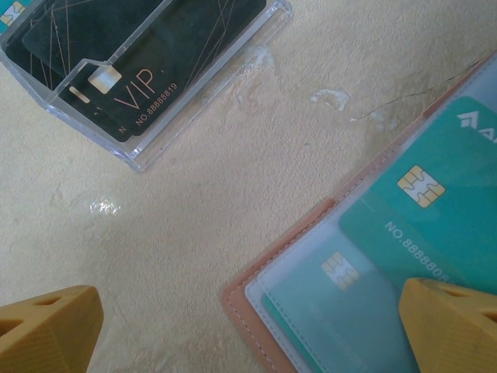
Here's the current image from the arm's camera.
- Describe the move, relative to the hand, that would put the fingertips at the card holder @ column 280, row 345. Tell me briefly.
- 1.2 cm right, 2.5 cm down and 0.1 cm forward in the gripper frame.
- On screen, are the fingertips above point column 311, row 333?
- Yes.
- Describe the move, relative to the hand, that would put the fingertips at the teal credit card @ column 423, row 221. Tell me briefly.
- 6.0 cm right, 1.6 cm up and 1.7 cm forward in the gripper frame.
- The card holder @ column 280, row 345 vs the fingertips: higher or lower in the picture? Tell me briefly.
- In the picture, the card holder @ column 280, row 345 appears lower than the fingertips.
